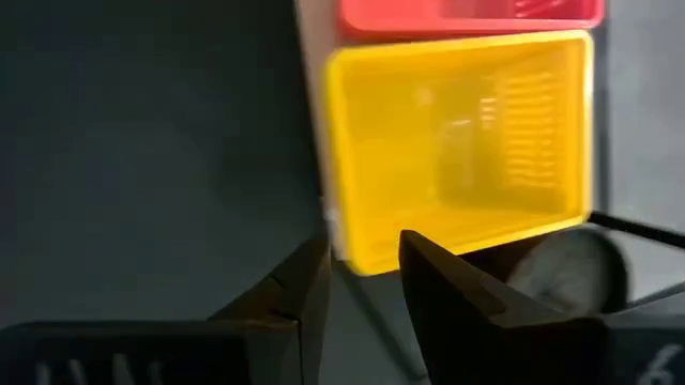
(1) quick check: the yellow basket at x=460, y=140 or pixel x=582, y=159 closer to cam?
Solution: pixel x=582, y=159
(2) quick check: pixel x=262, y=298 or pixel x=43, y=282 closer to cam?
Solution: pixel x=262, y=298
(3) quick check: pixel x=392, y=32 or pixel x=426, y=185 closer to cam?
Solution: pixel x=392, y=32
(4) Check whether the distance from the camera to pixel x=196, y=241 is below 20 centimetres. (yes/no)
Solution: No
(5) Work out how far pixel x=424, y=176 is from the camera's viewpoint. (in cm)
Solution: 30.3
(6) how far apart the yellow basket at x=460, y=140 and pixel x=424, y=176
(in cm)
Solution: 4.5
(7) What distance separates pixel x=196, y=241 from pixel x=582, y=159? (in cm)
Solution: 30.0
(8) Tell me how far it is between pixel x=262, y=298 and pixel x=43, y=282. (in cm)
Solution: 28.5
